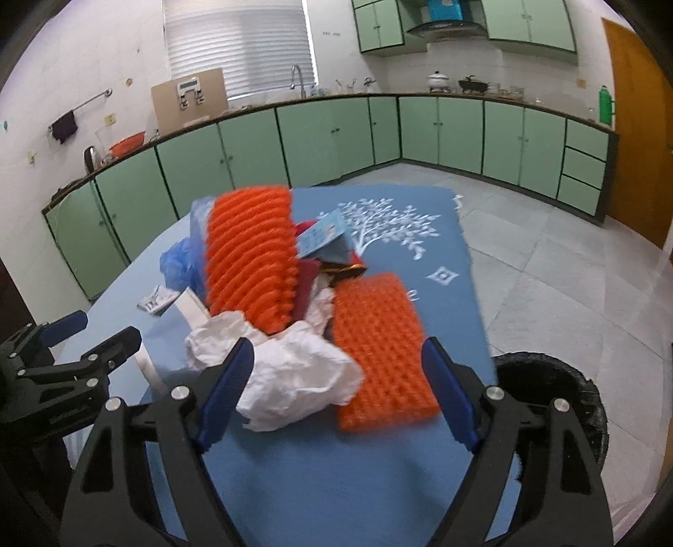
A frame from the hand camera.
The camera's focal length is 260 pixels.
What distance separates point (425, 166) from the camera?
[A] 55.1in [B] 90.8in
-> B
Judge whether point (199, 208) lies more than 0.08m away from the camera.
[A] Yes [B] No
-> A
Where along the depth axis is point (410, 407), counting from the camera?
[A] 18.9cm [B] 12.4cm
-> B
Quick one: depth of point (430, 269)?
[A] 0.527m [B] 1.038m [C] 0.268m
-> C
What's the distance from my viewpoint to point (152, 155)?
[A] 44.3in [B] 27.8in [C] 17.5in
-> A
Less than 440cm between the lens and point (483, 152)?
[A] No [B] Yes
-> B
